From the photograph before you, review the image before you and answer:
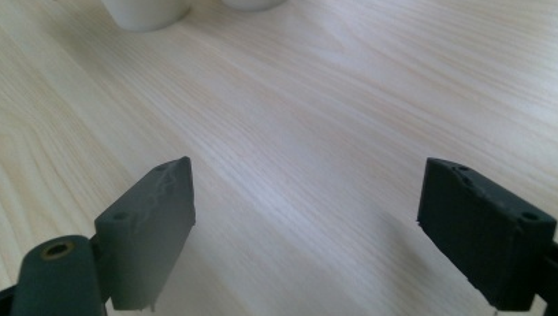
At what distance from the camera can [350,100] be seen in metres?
0.158

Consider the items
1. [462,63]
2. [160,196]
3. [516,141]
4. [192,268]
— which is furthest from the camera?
[462,63]

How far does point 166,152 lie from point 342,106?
92 millimetres

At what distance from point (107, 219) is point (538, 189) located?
0.529 feet

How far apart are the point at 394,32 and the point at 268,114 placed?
10.4 centimetres

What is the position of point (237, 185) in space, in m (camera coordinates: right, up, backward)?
(-0.019, -0.012, -0.133)

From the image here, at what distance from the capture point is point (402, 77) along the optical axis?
16.7 cm

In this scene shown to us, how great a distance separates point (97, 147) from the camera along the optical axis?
14.8 cm

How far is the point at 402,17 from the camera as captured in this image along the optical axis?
0.197 m

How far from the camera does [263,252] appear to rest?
117mm

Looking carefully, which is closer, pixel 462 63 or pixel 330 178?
pixel 330 178

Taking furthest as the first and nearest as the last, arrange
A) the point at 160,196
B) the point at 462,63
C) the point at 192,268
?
the point at 462,63 → the point at 192,268 → the point at 160,196

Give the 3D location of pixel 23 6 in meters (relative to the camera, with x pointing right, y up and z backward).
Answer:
(-0.193, 0.115, -0.225)

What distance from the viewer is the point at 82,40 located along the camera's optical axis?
0.651 ft

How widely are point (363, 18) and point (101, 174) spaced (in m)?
0.183

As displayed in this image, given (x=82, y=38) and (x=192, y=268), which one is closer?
(x=192, y=268)

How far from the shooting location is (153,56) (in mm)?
185

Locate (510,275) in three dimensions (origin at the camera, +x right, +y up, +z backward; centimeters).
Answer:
(5.1, -2.6, -6.5)

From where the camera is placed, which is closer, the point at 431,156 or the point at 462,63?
the point at 431,156

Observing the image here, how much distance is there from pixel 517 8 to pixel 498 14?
0.053 ft

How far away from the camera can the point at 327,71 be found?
0.171 metres

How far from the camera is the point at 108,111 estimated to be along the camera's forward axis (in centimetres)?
16.1
